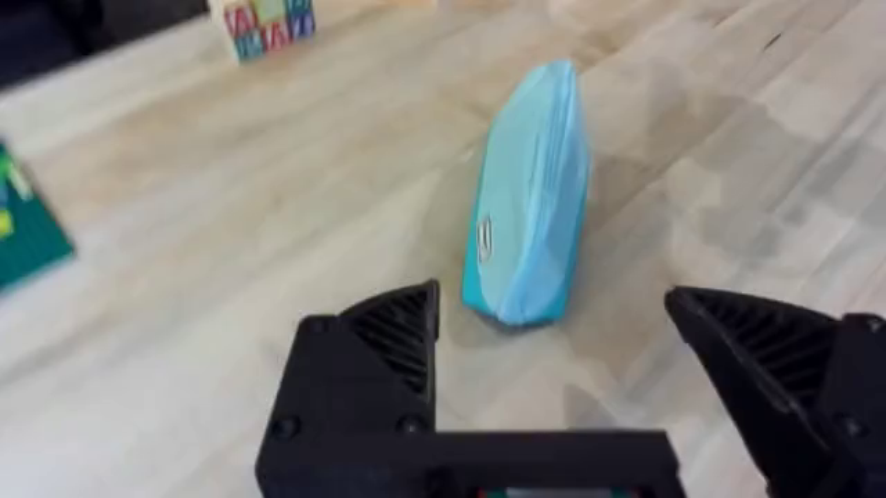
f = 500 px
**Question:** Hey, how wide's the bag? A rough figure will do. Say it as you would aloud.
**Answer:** Three inches.

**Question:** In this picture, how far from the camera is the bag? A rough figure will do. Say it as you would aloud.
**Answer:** Twelve inches.

